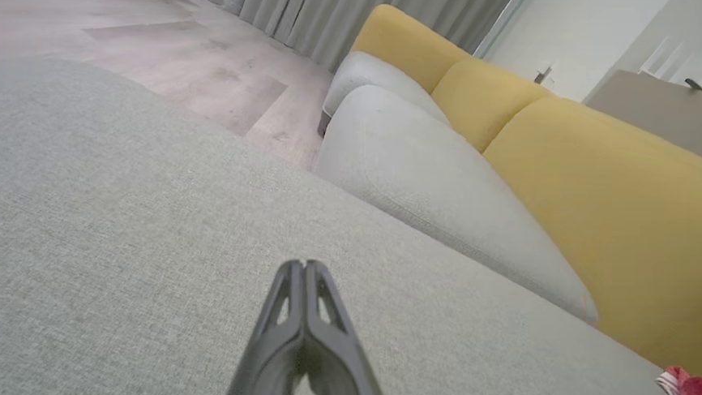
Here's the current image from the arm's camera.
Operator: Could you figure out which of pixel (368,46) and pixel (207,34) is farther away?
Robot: pixel (368,46)
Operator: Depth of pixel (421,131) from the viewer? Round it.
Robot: 109 centimeters
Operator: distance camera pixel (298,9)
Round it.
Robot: 338 centimeters
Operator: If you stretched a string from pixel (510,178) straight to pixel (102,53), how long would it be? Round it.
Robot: 146 centimeters
